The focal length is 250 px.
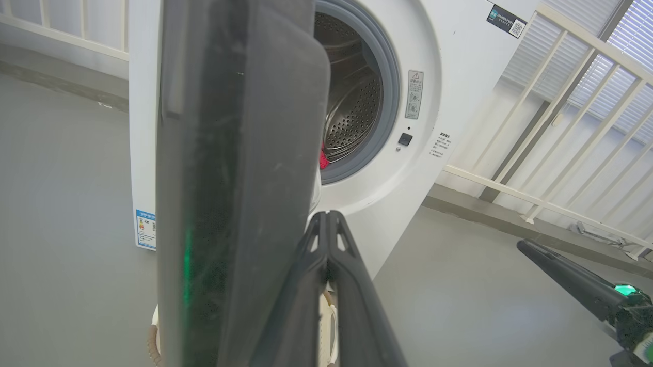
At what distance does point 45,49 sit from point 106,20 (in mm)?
392

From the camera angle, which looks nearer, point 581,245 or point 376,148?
point 376,148

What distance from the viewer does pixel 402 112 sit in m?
0.47

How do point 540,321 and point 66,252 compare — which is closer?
point 66,252

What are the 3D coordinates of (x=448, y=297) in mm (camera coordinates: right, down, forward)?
(400, 377, 838)

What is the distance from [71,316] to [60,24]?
1087 mm

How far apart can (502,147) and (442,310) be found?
42.26 inches

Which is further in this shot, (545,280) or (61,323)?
(545,280)

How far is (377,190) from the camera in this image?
54.2cm

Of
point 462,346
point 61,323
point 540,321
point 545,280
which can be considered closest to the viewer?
point 61,323

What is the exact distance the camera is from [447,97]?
1.436ft

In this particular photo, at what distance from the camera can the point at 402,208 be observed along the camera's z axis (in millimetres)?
548

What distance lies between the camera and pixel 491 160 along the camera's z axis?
1456 mm

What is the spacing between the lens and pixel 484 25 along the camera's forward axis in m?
0.39

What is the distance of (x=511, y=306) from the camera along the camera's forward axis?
0.89m

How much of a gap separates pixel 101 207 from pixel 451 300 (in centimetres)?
109.4

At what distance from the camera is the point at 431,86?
0.44 meters

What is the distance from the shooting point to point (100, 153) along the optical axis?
2.776 feet

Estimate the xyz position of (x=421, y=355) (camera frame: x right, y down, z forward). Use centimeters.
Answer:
(23.6, 43.0, 63.3)

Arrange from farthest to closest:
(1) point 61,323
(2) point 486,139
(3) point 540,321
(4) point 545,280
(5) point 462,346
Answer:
1. (2) point 486,139
2. (4) point 545,280
3. (3) point 540,321
4. (5) point 462,346
5. (1) point 61,323

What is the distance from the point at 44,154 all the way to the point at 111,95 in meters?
0.35

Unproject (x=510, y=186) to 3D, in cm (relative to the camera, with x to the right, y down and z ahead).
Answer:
(110.2, 1.7, 150.5)

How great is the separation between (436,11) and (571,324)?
3.956ft
